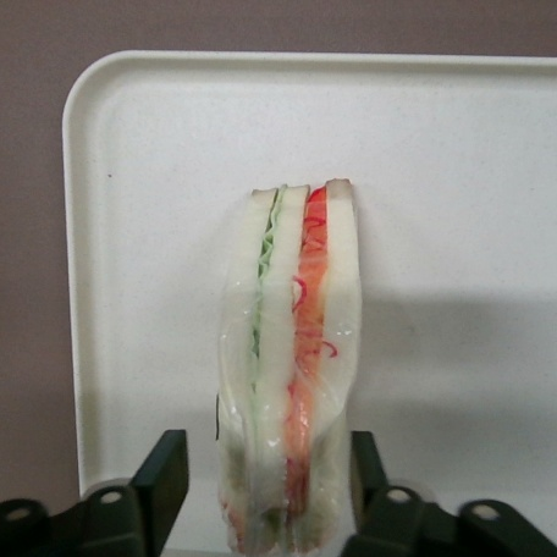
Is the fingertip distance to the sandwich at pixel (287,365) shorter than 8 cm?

yes

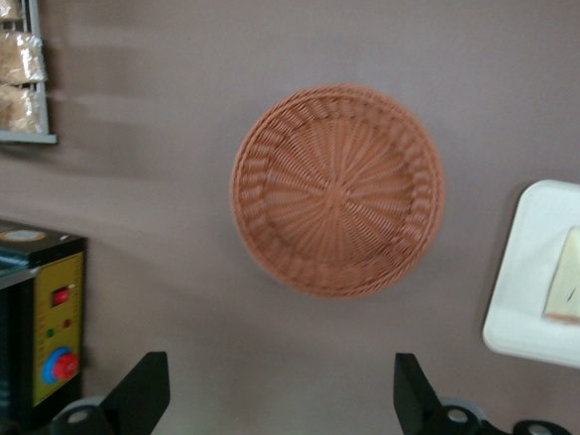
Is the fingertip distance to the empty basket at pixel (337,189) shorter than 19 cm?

no

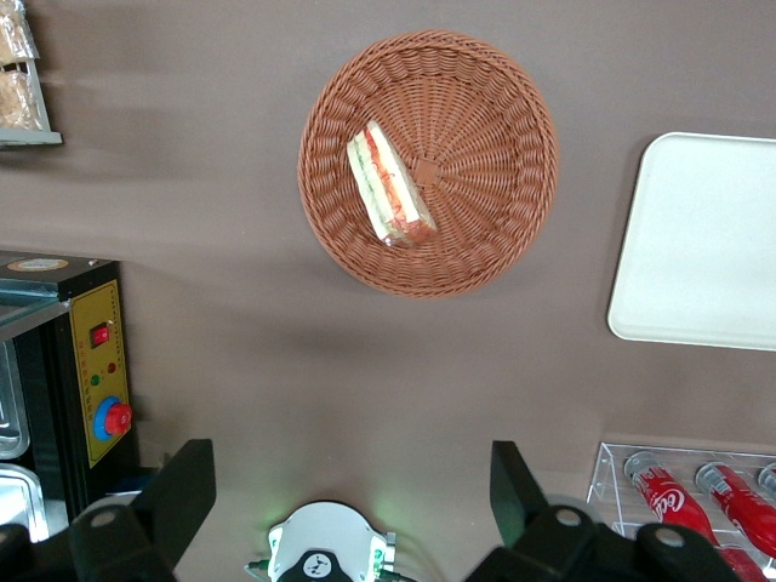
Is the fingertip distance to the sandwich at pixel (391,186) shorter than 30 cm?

no

